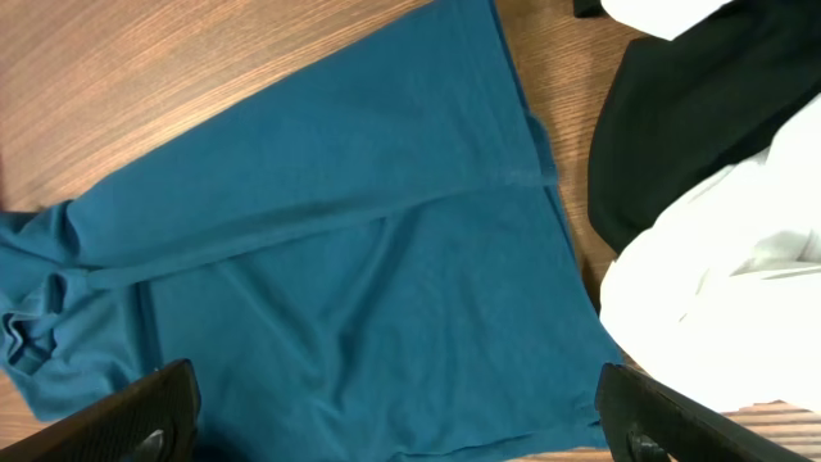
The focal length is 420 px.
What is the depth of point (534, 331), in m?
0.304
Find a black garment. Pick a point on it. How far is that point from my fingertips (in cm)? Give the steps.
Where the fingertips would meet: at (405, 382), depth ≈ 9.5 cm
Black garment: at (711, 87), depth ≈ 21.5 cm
Forward = object depth - fingertip depth = 21.5 - 9.5 = 12.0 cm
Right of the fingertips ≈ 16.0 cm
Down from the fingertips ≈ -10.9 cm
Total distance = sqrt(forward^2 + right^2 + down^2) = sqrt(12.0^2 + 16.0^2 + (-10.9)^2) = 22.8 cm
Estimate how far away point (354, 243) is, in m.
0.346
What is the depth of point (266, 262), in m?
0.383
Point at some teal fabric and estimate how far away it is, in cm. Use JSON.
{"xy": [323, 250], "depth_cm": 35.9}
